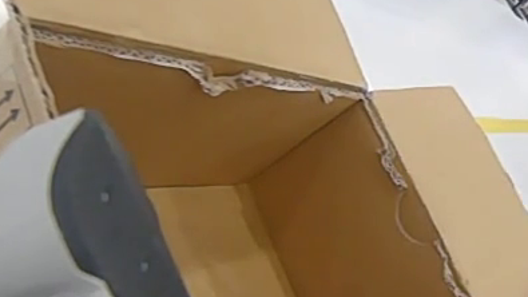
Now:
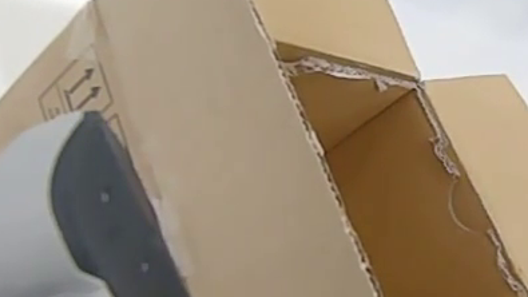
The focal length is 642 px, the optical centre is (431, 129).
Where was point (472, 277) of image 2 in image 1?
[417, 291]
